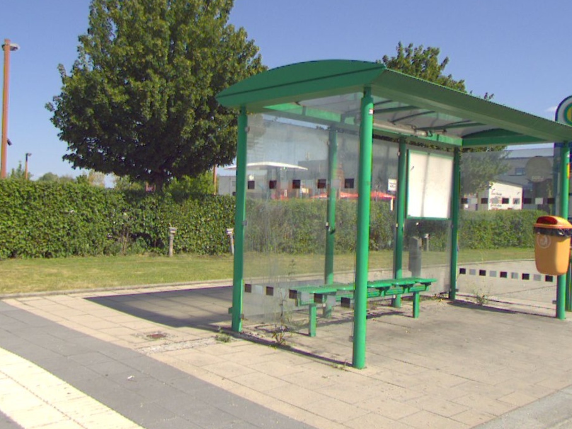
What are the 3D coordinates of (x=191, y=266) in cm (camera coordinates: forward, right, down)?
(1105, -171, 90)

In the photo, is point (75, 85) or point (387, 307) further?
point (75, 85)

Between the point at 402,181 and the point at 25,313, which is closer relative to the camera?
the point at 25,313

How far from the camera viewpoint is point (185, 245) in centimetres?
1377

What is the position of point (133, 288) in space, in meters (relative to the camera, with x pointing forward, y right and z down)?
(8.55, -2.13, 1.00)

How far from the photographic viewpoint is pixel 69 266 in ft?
32.9

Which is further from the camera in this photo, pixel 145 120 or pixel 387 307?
pixel 145 120

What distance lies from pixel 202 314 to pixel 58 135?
28.2 ft

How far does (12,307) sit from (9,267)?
129 inches

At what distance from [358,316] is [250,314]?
149cm

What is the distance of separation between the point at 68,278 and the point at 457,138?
600cm

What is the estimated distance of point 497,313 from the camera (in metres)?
8.54

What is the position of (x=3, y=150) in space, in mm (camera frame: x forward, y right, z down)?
(17596, -8357, -1843)

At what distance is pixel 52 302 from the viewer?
713 centimetres

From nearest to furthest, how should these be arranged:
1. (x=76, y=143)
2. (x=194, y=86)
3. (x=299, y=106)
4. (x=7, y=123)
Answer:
(x=299, y=106), (x=194, y=86), (x=76, y=143), (x=7, y=123)

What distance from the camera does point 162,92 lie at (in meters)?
12.0

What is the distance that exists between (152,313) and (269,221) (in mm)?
8985

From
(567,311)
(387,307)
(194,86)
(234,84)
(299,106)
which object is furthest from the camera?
(194,86)

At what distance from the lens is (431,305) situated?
8.83m

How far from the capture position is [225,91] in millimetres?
6380

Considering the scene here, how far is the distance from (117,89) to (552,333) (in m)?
8.56

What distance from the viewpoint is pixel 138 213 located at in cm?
1315

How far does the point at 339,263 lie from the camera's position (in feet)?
44.2
